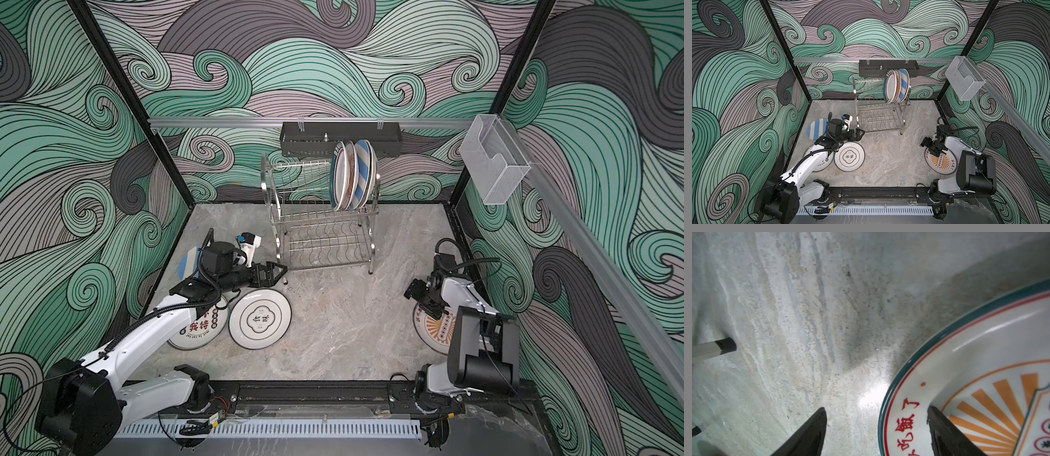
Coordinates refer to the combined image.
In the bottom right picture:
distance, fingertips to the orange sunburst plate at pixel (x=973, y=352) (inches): 3
